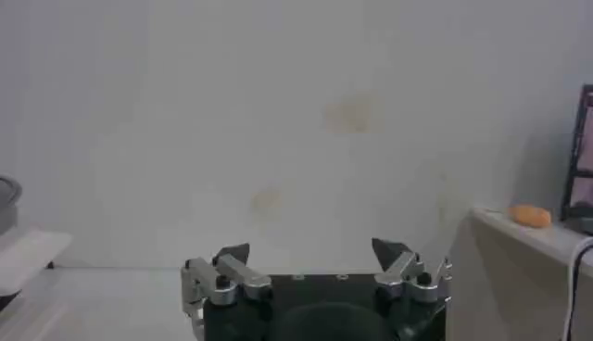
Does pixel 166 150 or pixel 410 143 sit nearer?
pixel 166 150

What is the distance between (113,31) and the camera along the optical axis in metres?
0.478

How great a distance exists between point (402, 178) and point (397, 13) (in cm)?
30.4

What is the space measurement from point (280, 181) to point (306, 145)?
3.25 inches

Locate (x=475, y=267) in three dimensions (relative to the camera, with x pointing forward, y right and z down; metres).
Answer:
(0.671, 0.397, 0.207)

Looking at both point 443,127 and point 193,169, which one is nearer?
point 193,169

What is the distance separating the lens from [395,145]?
58.6 cm

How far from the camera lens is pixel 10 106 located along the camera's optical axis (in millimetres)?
475

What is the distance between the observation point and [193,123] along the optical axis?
52.4 centimetres

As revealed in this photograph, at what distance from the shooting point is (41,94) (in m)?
0.478

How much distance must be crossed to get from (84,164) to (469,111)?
71.5cm

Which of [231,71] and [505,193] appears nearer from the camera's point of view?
[231,71]

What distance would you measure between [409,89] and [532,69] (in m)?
0.264

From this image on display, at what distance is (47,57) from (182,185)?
286 millimetres

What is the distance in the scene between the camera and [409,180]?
0.605 meters

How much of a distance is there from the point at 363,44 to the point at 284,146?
23.2 cm

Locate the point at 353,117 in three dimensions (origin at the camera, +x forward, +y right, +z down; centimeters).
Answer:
(56.2, 10.2, -10.7)

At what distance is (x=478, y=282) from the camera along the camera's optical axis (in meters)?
0.680

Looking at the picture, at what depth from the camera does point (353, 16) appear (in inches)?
20.72

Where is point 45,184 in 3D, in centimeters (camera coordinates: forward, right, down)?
(50.5, -42.8, 1.7)

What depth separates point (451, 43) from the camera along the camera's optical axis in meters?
0.561
